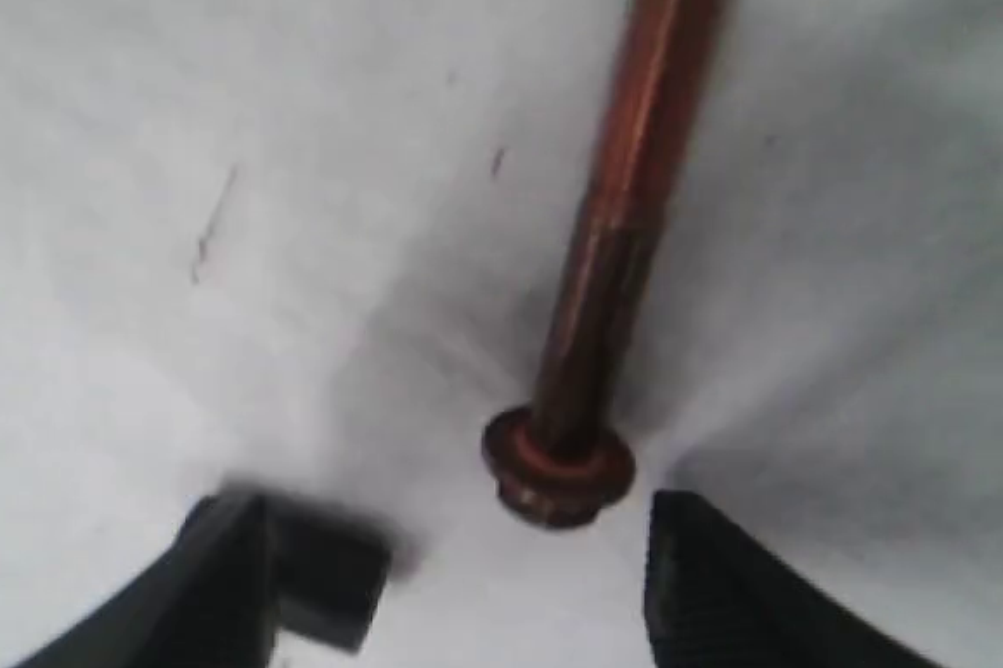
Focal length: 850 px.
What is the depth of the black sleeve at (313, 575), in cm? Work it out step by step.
Physical size ~ 2.2 cm
Edge pixels: (294, 633), (335, 510)
Size in the image = sqrt((335 - 294)**2 + (633 - 510)**2) = 130 px
Depth = focal length * physical size / size in the image = 850 * 2.2 / 130 = 14.4 cm
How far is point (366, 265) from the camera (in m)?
0.12
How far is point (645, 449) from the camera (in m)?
0.13
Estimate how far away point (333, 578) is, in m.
0.15
